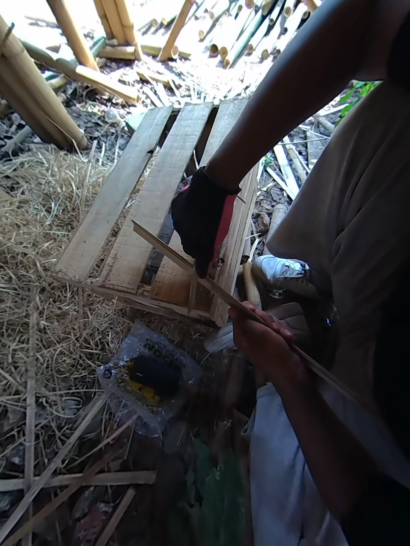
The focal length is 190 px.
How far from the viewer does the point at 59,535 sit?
0.49 metres

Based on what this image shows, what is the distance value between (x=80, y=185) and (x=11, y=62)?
52.5cm

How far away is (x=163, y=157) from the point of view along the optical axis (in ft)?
1.58

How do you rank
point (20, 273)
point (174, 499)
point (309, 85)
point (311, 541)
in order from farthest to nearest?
point (20, 273) → point (174, 499) → point (311, 541) → point (309, 85)

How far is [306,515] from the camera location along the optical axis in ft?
1.03

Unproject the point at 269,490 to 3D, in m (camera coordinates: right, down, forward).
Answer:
(0.124, 0.418, 0.358)

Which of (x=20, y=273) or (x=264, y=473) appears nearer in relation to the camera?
(x=264, y=473)

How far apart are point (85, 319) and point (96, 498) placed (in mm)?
506

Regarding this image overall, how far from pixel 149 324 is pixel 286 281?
47.8 centimetres

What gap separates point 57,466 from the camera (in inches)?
21.66

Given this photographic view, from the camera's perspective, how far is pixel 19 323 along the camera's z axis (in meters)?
0.68

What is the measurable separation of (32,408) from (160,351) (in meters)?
0.44

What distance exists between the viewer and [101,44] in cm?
136.0

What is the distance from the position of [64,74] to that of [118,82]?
0.32m

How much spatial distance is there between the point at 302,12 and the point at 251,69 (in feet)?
1.97

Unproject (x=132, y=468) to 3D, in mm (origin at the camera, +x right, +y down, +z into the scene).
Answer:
(-211, 573, 544)

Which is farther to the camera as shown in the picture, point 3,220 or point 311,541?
point 3,220

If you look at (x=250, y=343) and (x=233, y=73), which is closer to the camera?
(x=250, y=343)

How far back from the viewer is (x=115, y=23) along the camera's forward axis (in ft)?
4.18

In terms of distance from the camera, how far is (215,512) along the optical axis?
1.346ft

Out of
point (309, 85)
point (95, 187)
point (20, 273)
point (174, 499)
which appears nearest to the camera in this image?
point (309, 85)

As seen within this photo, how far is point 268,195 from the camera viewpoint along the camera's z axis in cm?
90.7

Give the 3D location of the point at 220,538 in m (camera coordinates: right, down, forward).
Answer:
(0.032, 0.549, 0.384)
